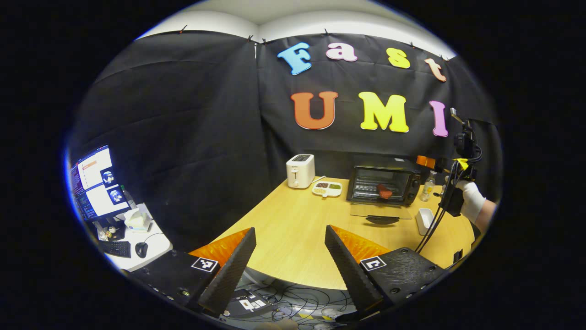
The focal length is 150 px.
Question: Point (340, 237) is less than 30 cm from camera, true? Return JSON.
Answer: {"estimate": true}

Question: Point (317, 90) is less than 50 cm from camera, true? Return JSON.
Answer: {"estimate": false}

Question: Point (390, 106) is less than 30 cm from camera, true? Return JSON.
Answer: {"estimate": false}

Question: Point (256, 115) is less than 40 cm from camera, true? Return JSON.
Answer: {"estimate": false}

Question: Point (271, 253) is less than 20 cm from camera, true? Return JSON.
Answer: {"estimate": false}

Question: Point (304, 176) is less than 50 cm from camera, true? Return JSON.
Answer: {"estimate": false}

